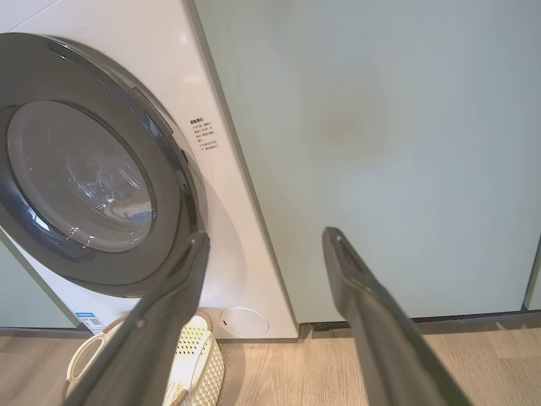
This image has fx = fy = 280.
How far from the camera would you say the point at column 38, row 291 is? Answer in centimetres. about 68.4cm
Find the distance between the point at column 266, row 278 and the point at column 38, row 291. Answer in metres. about 0.623m
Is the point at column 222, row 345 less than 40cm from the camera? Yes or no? no
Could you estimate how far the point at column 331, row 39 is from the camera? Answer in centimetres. about 30.5cm
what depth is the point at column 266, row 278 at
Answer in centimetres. about 51.4cm
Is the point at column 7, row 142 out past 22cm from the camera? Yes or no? yes
